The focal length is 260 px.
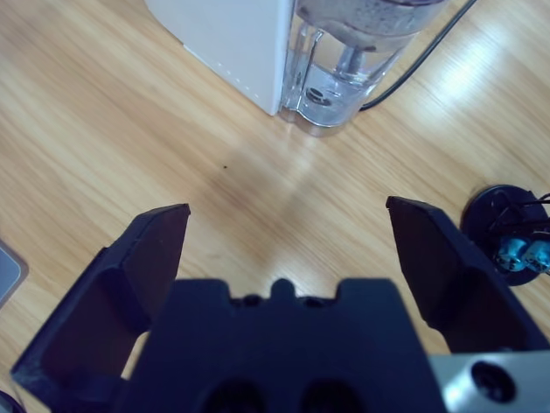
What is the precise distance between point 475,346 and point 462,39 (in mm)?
383

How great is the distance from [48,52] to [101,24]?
0.208 ft

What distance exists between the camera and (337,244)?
26.9 centimetres

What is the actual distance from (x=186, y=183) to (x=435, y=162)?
27.0cm

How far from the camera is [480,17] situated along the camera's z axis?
317 millimetres

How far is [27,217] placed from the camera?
0.256 metres

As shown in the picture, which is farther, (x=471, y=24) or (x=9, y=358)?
(x=471, y=24)

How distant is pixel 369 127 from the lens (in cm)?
28.9

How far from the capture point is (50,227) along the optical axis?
0.839ft

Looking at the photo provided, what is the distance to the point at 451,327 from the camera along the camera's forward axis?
0.076 m

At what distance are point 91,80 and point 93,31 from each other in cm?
5.9

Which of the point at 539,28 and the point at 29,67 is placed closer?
the point at 29,67

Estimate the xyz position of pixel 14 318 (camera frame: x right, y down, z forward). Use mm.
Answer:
(-250, 108, 242)

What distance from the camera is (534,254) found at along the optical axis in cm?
21.1

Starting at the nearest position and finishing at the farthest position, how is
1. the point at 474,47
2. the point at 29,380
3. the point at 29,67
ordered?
the point at 29,380
the point at 29,67
the point at 474,47

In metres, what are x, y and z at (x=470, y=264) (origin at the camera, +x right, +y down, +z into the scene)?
(0.053, 0.016, 0.069)

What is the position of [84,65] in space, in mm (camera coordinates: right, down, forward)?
(-201, -149, 281)

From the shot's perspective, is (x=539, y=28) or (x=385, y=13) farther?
(x=539, y=28)

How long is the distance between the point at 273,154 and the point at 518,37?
352 mm

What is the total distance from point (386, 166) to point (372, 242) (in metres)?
0.085

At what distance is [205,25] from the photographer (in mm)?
227

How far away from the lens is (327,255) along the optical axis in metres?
0.267

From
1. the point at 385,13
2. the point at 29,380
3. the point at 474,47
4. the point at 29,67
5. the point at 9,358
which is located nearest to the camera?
the point at 29,380
